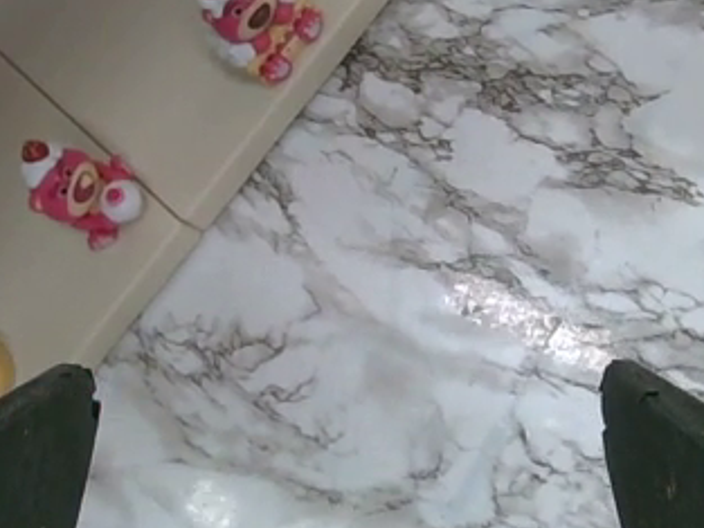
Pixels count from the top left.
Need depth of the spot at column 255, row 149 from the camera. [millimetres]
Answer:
470 millimetres
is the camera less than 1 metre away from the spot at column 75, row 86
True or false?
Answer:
true
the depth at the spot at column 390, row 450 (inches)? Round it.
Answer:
17 inches
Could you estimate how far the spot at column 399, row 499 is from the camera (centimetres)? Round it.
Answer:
43 centimetres
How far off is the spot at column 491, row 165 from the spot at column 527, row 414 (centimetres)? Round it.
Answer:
13 centimetres
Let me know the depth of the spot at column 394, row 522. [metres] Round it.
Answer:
0.42 metres
